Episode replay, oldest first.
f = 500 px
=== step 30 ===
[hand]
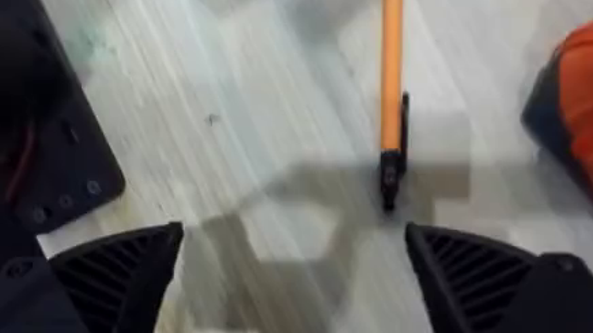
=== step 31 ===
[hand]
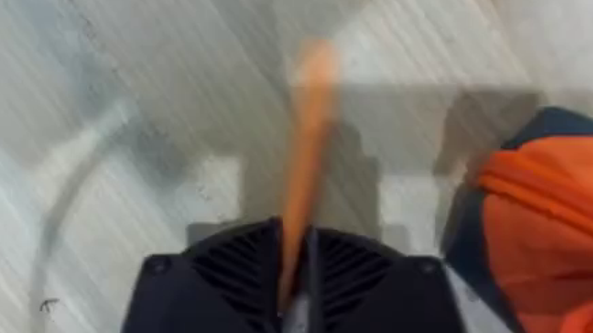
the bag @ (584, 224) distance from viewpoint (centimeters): 14.4
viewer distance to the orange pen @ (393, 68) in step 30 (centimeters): 27.0
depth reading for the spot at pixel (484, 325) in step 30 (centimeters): 11.5
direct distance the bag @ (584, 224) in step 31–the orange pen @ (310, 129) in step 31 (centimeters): 10.4
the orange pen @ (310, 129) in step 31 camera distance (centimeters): 20.6
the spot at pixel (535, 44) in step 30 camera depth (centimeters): 26.6
